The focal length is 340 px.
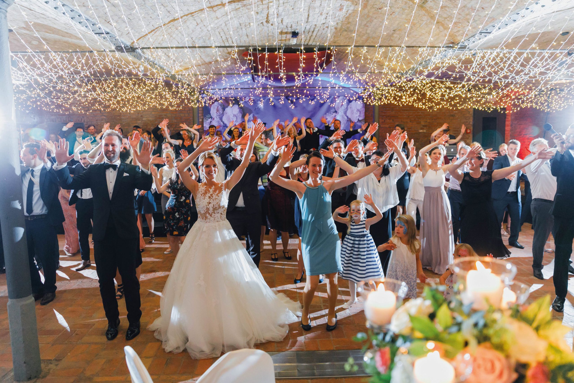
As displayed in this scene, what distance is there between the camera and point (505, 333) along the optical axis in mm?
718

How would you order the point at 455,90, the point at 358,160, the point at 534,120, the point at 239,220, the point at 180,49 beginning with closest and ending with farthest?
the point at 239,220 → the point at 358,160 → the point at 180,49 → the point at 455,90 → the point at 534,120

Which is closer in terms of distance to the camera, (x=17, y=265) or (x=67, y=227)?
(x=17, y=265)

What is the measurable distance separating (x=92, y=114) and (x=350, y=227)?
30.2 ft

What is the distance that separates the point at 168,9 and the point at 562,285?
6109 mm

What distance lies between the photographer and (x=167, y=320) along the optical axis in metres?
3.03

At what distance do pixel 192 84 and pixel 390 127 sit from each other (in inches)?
229

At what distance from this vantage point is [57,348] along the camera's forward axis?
2969mm

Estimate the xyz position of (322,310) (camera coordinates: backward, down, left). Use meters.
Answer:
(-3.60, 1.25, -0.38)

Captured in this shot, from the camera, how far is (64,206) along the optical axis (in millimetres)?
5832

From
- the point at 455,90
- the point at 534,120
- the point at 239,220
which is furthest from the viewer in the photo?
the point at 534,120

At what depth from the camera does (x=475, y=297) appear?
814mm

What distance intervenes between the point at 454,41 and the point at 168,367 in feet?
22.8

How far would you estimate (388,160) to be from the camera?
497 centimetres

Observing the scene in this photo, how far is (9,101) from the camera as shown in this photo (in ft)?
7.80

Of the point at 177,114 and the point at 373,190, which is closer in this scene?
the point at 373,190

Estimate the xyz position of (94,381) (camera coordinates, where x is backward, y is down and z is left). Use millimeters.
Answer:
(-2512, 1387, 1406)

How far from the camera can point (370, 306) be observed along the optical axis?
0.92 m

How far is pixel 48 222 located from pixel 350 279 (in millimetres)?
3534

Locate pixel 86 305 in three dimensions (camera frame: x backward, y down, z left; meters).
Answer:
(-3.84, 1.27, 2.24)

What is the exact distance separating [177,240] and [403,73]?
259 inches

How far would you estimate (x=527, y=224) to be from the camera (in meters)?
7.75
